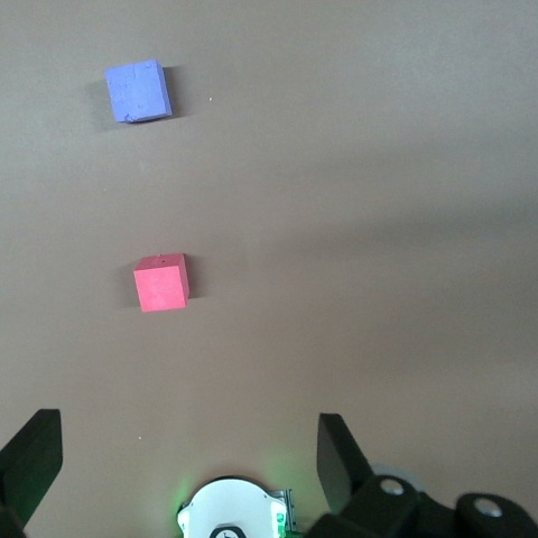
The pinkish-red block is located 41 cm from the end effector's fingertips.
